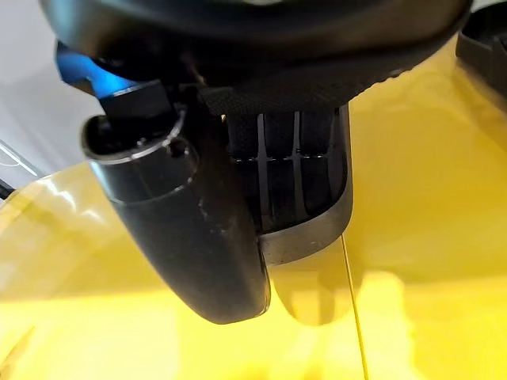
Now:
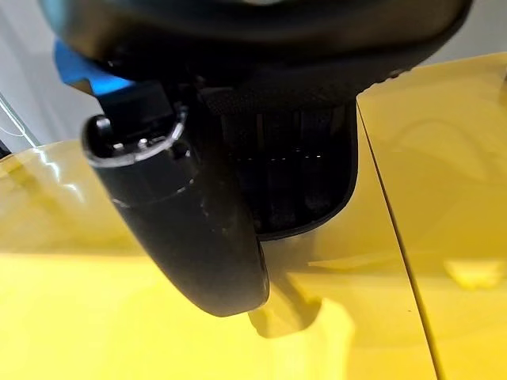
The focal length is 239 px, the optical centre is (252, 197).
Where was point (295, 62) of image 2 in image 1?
on the gripper
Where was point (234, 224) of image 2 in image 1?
on the gripper
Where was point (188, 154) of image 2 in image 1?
on the gripper
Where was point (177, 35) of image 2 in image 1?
on the gripper
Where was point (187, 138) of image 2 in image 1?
on the gripper
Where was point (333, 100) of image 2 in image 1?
on the gripper
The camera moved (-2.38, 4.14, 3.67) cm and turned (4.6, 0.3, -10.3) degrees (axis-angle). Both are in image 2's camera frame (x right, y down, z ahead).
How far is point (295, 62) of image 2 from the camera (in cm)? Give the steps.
In image 1: it moves with the camera, so can't triangulate
Depth ≈ 4.7 cm
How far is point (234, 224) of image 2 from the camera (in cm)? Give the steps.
In image 1: it moves with the camera, so can't triangulate
Depth ≈ 6.3 cm
